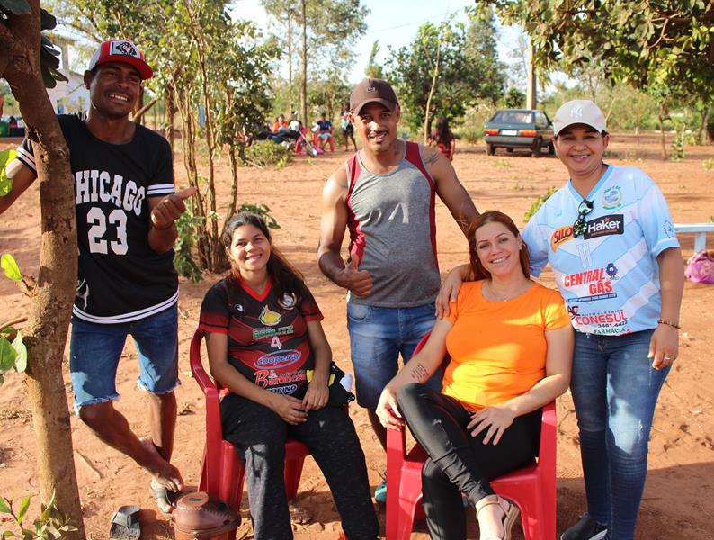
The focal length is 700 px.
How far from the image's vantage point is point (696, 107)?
24.6 meters

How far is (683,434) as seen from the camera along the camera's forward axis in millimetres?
3982

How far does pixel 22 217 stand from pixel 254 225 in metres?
7.81

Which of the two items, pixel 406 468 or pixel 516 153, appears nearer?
pixel 406 468

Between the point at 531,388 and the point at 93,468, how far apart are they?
7.62 feet

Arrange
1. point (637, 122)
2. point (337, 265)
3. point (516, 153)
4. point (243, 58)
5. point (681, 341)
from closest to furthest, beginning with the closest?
point (337, 265) → point (681, 341) → point (243, 58) → point (516, 153) → point (637, 122)

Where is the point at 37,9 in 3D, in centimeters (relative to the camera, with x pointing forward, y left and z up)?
(226, 103, 84)

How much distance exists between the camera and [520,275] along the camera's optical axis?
2.92m

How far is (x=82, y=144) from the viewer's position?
2811mm

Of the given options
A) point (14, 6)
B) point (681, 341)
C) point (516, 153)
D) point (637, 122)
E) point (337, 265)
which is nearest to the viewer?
point (14, 6)

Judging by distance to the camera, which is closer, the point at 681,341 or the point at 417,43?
the point at 681,341

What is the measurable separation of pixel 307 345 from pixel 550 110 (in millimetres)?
43327

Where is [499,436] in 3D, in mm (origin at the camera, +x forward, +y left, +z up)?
(2600, -527, -617)

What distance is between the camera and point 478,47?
4272 cm

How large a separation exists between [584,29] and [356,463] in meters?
5.09

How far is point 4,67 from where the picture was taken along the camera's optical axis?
2123 millimetres

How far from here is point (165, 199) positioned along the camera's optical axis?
9.00 ft

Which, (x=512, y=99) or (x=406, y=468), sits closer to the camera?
(x=406, y=468)

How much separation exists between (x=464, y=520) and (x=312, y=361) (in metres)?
0.98

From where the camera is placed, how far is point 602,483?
9.57 feet

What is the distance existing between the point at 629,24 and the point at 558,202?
4110mm

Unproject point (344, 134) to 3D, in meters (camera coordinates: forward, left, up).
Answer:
(23.84, 0.41, 4.59)

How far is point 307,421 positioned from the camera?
2.95 meters
